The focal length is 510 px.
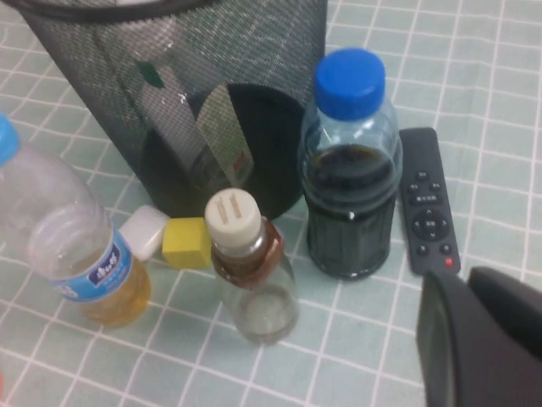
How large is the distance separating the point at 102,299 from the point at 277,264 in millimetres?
163

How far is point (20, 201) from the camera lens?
0.331 meters

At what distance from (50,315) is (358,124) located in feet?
1.202

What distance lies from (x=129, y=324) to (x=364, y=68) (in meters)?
0.326

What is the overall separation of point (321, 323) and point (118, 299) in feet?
0.593

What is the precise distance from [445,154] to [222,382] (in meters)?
0.323

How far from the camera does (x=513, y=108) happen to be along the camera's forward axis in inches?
22.35

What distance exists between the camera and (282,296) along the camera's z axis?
1.311ft

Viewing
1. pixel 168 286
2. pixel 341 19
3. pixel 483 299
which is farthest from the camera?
pixel 341 19

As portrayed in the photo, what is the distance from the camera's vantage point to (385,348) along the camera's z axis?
45.1 centimetres

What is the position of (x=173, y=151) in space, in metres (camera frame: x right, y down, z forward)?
(-0.078, -0.051, 0.418)

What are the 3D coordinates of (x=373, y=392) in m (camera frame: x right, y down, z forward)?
(0.087, 0.149, 0.433)

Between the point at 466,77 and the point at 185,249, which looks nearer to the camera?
the point at 185,249

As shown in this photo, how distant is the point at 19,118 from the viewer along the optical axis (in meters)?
0.681

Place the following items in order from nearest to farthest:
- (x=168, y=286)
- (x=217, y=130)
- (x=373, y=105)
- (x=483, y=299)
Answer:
1. (x=483, y=299)
2. (x=373, y=105)
3. (x=217, y=130)
4. (x=168, y=286)

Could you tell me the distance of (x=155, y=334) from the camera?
484mm

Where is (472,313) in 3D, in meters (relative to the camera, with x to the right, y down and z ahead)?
(0.037, 0.018, 0.094)

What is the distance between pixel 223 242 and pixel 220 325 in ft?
0.583

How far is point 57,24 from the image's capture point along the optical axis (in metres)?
0.306

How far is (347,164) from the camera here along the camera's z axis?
343mm

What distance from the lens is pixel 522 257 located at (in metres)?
0.477

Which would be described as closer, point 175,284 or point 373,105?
point 373,105
